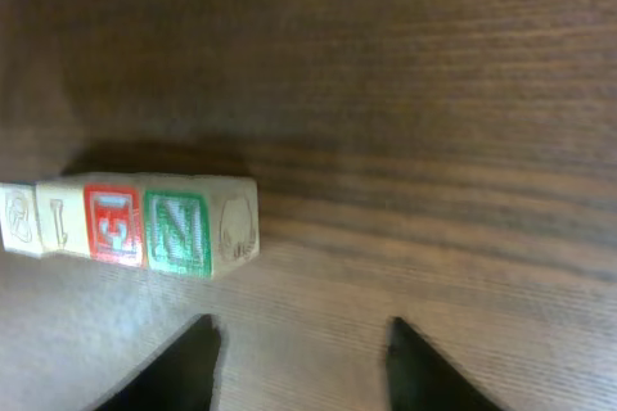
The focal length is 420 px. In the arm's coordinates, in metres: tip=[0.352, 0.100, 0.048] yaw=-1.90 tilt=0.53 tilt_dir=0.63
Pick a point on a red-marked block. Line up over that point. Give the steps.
Red-marked block: pixel (111, 202)
Where the gripper would land: (371, 262)
Gap right in the picture: about -0.091 m
Gap up in the picture: about 0.020 m
Picture right, in the arm's axes = (cos(yaw), sin(yaw)) = (cos(-1.90), sin(-1.90)) = (-0.323, -0.946)
Picture up, in the arm's axes = (-sin(yaw), cos(yaw)) = (0.946, -0.323)
Move = gap right * picture right + gap up * picture up = -0.091 * (-0.323, -0.946) + 0.020 * (0.946, -0.323) = (0.048, 0.080) m
Target = tip + move = (0.352, 0.100) + (0.048, 0.080) = (0.400, 0.180) m
Length of the move = sqrt(0.048^2 + 0.080^2) = 0.093 m
Lined up already (within 0.02 m)? 0.093 >= 0.02, so no
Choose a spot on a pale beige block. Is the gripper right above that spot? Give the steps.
Pale beige block: pixel (13, 193)
Where the gripper would land: (371, 262)
Gap right in the picture: about -0.153 m
Gap up in the picture: about 0.018 m
Picture right, in the arm's axes = (cos(yaw), sin(yaw)) = (cos(-1.90), sin(-1.90)) = (-0.323, -0.946)
Picture up, in the arm's axes = (-sin(yaw), cos(yaw)) = (0.946, -0.323)
Move = gap right * picture right + gap up * picture up = -0.153 * (-0.323, -0.946) + 0.018 * (0.946, -0.323) = (0.066, 0.139) m
Target = tip + move = (0.352, 0.100) + (0.066, 0.139) = (0.418, 0.239) m
Length of the move = sqrt(0.066^2 + 0.139^2) = 0.154 m
Lined up (within 0.02 m)? 0.154 >= 0.02, so no
